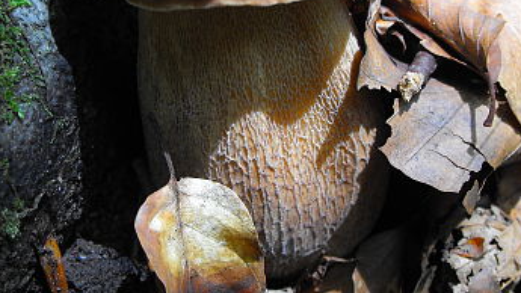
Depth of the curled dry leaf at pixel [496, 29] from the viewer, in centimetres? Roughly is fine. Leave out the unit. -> 23
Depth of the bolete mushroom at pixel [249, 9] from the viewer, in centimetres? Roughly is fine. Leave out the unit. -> 22
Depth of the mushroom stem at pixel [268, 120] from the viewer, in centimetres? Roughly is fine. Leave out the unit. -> 22
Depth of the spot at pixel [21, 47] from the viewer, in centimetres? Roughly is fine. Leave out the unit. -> 21
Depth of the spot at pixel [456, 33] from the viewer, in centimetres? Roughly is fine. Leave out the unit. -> 24
